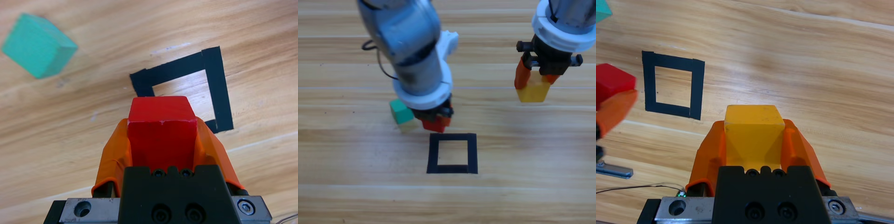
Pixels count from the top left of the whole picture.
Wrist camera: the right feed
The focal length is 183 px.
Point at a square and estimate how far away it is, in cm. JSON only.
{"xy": [673, 85], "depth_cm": 30.3}
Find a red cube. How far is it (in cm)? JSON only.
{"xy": [612, 80], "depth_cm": 19.5}
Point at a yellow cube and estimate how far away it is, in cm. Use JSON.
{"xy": [754, 135], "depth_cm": 12.7}
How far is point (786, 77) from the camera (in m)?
0.28
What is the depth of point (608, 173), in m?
0.37
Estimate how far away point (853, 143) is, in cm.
31.5
